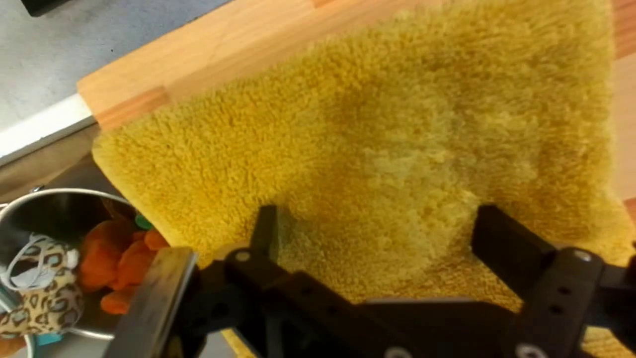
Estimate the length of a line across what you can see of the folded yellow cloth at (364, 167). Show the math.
Physical span ≈ 19.0 cm
Endpoints: (121, 193), (611, 142)
Span in pixels = √((611 − 121)² + (193 − 142)²) = 493 px
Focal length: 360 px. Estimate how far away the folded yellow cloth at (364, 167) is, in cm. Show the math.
Distance = focal length × physical span / span in pixels = 360 × 19.0 / 493 = 13.9 cm
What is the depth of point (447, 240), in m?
0.157
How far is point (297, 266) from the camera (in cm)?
16.6
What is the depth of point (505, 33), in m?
0.122
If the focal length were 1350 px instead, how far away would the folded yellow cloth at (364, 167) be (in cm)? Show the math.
Distance = focal length × physical span / span in pixels = 1350 × 19.0 / 493 = 52.0 cm
